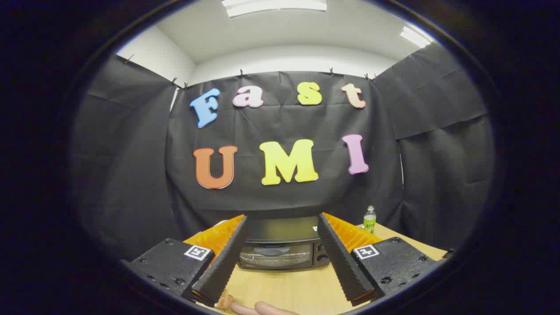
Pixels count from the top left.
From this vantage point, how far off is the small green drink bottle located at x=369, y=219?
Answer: That's 475 millimeters.
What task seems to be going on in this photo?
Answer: A gripper is being held facing the oven on the table, perhaps to operate it.
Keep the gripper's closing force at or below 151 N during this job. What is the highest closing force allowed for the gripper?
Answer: 151 N
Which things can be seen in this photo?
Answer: A black toaster oven, a small bottle, a wooden table, part of a hand, two gripper jaws, black cloth and colourful letters are in view.
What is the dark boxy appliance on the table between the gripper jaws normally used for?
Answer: Heating or toasting food
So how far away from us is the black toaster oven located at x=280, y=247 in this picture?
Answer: Around 342 millimeters.
